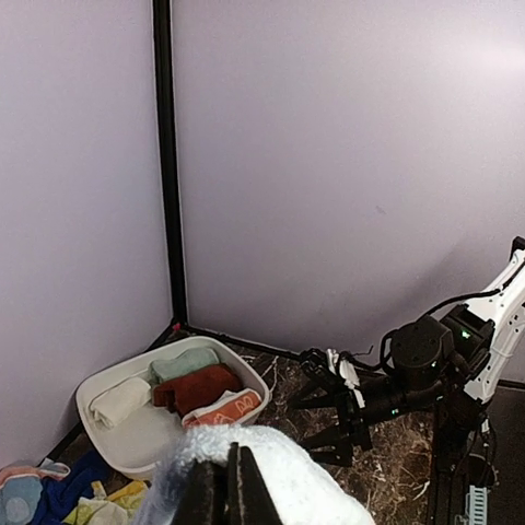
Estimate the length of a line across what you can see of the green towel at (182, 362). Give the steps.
Actual size: about 15.8 cm
Edge pixels: (150, 374), (215, 352)
Apparent size = sqrt((215 - 150)^2 + (374 - 352)^2) = 69 px
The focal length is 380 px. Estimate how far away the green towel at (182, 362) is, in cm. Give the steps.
Distance from the camera = focal length * actual size / apparent size = 380 * 15.8 / 69 = 87.0 cm
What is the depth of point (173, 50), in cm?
78.1
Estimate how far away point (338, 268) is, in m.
0.839
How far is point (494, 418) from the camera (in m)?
0.651
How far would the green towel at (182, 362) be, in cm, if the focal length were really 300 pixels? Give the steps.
Distance from the camera = focal length * actual size / apparent size = 300 * 15.8 / 69 = 68.7 cm
